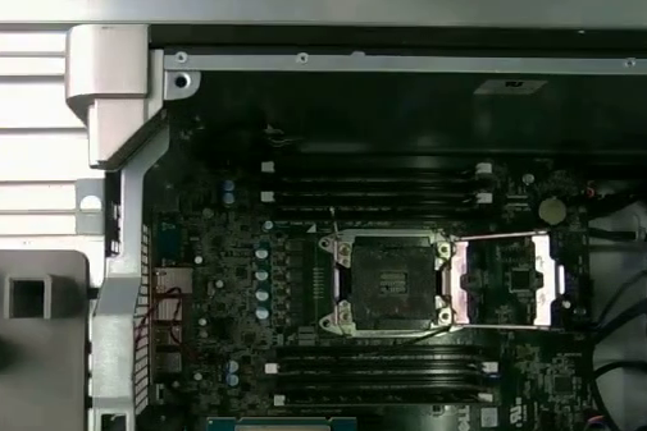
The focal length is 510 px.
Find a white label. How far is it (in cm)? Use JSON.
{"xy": [491, 87], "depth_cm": 25.1}
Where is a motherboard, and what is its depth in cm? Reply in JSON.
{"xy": [409, 301], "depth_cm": 35.3}
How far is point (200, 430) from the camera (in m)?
0.350
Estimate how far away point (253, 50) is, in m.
0.206
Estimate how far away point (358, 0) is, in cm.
20.3
